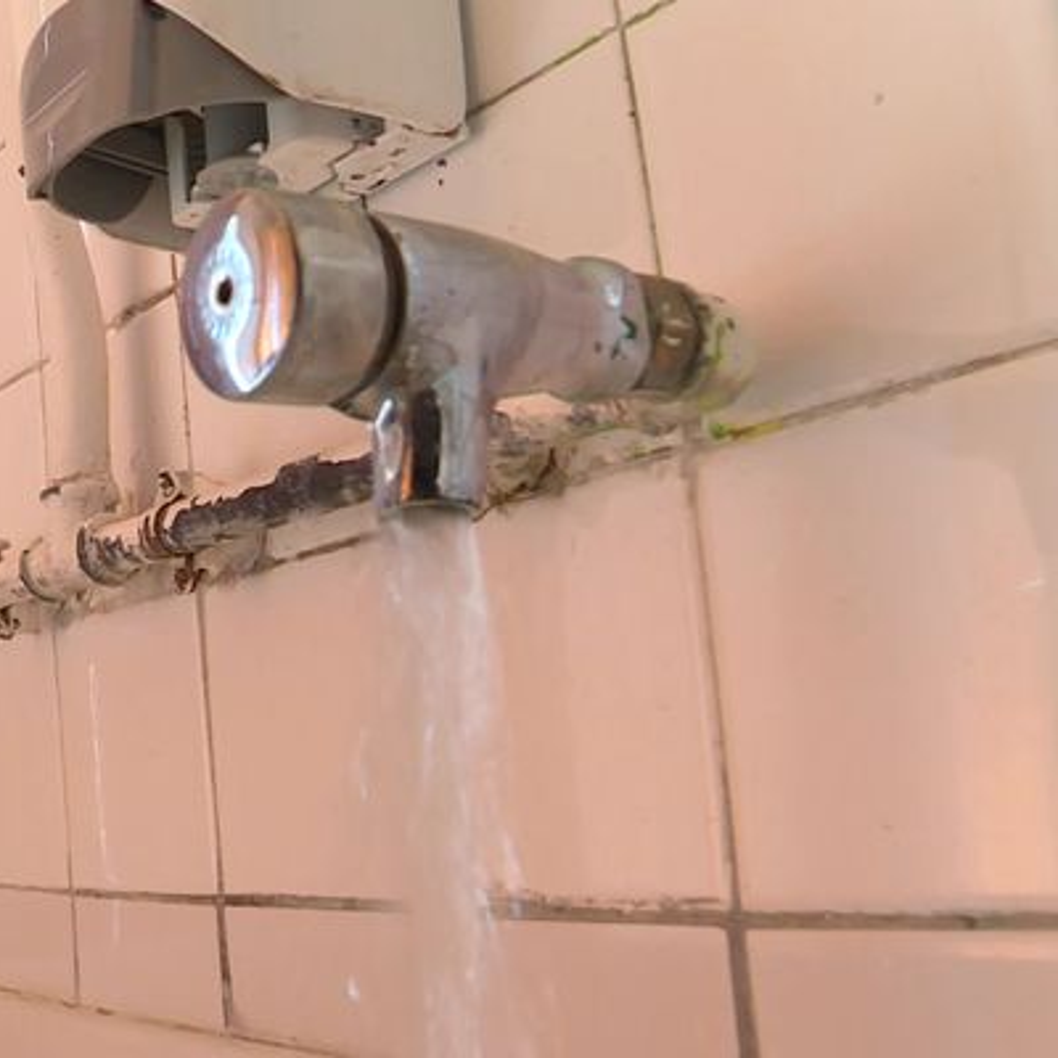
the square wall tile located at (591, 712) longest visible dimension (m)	0.14
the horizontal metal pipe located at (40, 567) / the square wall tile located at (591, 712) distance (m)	0.31
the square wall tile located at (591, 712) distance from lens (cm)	75
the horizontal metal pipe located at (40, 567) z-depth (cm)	99
